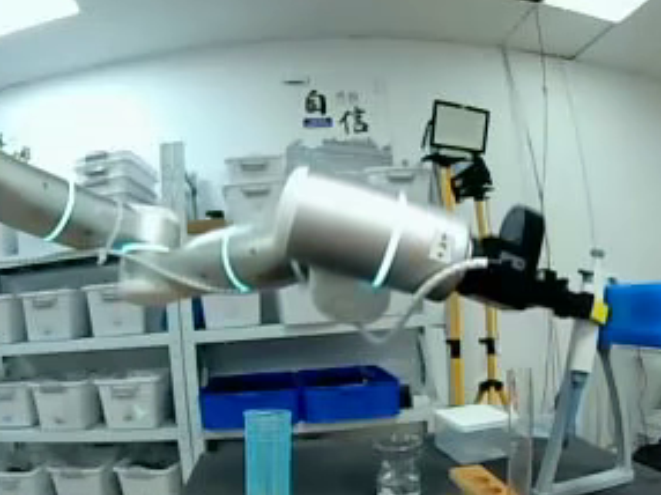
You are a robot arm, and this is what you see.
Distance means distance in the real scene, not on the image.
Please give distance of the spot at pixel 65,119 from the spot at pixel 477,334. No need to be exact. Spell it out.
two hundred seventy centimetres
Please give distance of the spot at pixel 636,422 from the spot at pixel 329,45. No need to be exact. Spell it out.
two hundred ninety-nine centimetres
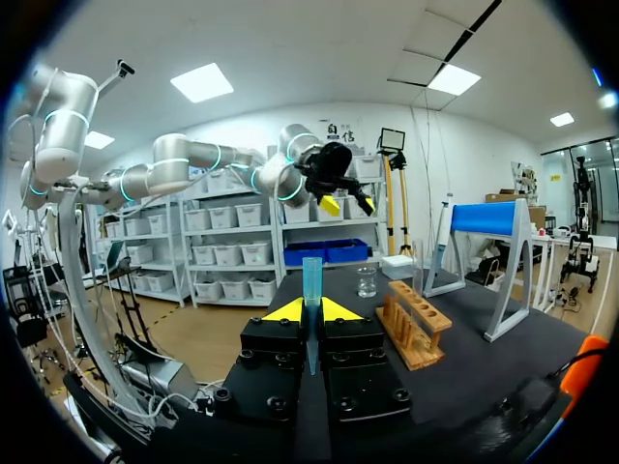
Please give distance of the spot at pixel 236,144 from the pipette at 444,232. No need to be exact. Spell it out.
two hundred seventy-nine centimetres
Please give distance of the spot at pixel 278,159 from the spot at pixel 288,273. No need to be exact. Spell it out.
one hundred eighty-four centimetres
